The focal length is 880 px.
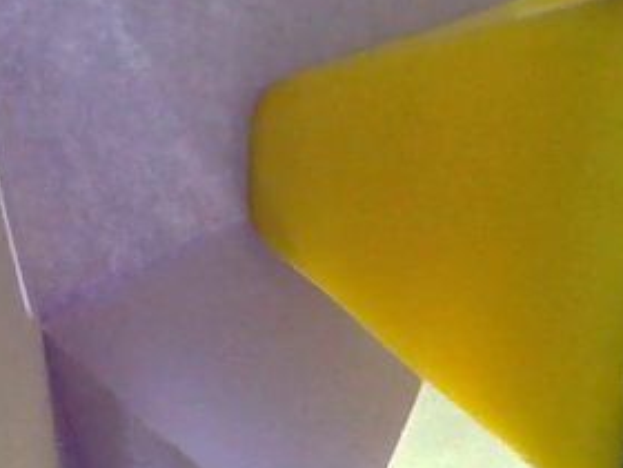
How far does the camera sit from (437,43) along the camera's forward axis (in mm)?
65

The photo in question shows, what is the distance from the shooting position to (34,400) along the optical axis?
8.6 centimetres

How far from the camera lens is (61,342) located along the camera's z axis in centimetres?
8.5

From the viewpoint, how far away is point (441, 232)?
0.210 ft

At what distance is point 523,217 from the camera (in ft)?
0.193

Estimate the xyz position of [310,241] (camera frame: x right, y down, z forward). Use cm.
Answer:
(0.0, 0.1, 7.8)

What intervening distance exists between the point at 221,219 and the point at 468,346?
1.50 inches

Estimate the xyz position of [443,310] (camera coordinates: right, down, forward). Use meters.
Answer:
(0.009, 0.006, 0.065)

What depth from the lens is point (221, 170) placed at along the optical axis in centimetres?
9.4

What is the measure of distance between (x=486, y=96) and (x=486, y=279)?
0.48 inches

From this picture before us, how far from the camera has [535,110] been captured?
0.188ft

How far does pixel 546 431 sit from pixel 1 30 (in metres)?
0.060

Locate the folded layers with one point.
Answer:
[125, 59]

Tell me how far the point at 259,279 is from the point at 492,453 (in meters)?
0.083

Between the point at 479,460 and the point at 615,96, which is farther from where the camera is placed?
the point at 479,460

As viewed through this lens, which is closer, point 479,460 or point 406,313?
point 406,313

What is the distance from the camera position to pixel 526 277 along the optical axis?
59 mm
